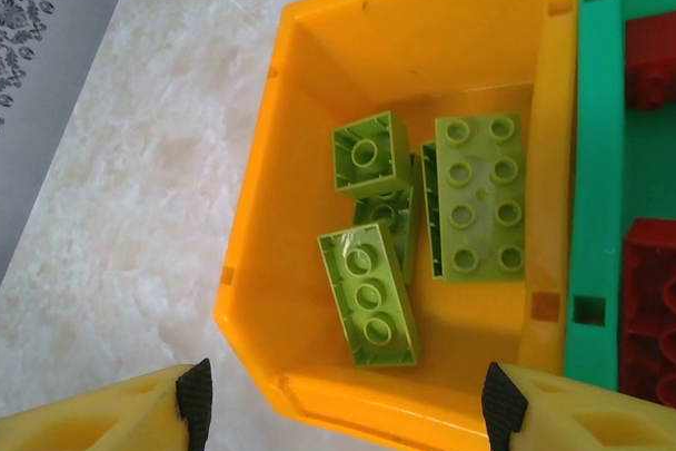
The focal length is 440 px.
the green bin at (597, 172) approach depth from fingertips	3.4 cm
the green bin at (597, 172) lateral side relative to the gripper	right
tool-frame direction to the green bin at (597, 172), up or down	up
